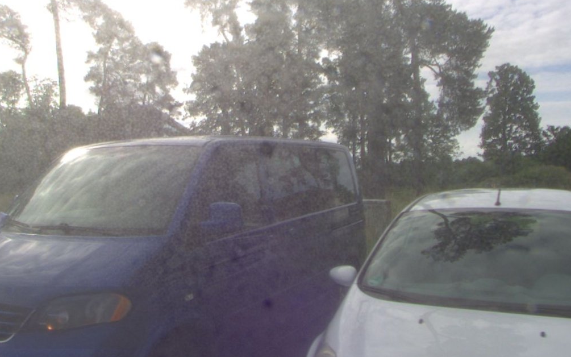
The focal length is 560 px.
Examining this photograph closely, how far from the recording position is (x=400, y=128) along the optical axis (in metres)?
55.0

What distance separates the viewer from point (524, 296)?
4728 millimetres

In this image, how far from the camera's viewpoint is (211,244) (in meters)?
3.59

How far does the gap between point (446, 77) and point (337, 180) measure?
42.9 metres

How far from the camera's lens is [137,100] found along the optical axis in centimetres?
6187

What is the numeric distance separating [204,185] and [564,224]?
2329 millimetres

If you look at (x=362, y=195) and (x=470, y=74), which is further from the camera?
(x=470, y=74)

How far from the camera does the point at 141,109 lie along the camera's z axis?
6433 cm

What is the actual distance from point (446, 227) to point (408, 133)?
165ft

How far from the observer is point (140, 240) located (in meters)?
3.18

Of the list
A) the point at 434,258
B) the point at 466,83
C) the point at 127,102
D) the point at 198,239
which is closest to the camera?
the point at 198,239

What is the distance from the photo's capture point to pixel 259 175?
4402 mm

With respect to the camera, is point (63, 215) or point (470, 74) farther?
point (470, 74)

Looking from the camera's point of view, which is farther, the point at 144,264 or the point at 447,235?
the point at 447,235

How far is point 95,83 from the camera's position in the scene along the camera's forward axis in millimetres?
62926

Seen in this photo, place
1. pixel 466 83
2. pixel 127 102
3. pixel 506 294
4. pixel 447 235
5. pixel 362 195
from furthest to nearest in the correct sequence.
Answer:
1. pixel 127 102
2. pixel 466 83
3. pixel 362 195
4. pixel 447 235
5. pixel 506 294

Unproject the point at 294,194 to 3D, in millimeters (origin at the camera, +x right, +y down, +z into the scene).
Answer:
(68, 132, 4788)

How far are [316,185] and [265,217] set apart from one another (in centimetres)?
125

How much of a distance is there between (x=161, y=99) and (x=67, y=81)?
26826mm

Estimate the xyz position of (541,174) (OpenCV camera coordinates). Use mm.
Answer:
(27771, -315, 65002)

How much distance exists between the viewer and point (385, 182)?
52.1 feet

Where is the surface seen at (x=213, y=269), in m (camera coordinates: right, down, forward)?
(-0.47, 0.57, 3.60)

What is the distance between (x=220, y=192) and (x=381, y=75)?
39.6 ft
